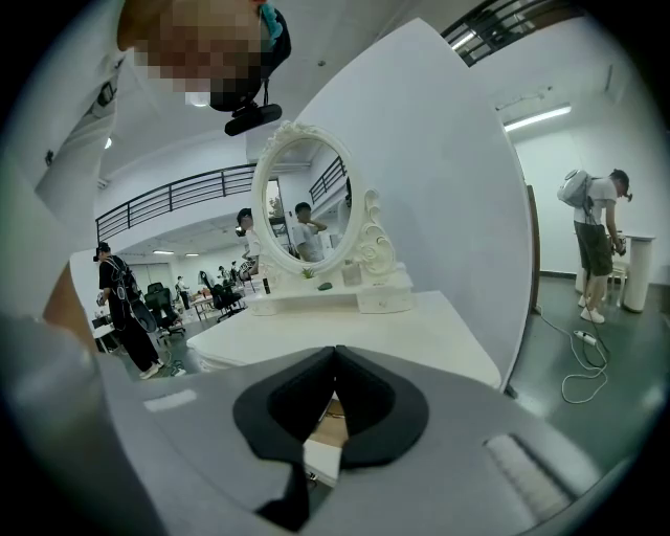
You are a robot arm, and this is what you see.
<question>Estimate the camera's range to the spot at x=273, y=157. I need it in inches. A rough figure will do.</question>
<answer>~25 inches.</answer>
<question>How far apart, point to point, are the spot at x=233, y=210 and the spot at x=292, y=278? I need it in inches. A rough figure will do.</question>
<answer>~154 inches.</answer>
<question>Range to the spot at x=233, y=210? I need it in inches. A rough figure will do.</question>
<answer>~137 inches.</answer>
